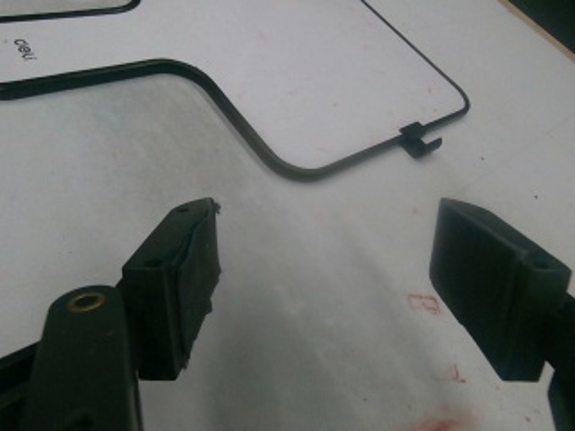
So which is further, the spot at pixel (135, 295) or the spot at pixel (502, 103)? the spot at pixel (502, 103)
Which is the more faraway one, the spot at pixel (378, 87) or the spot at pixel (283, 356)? the spot at pixel (378, 87)
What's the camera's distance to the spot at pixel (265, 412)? 0.111 metres
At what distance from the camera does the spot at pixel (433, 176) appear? 0.197 metres
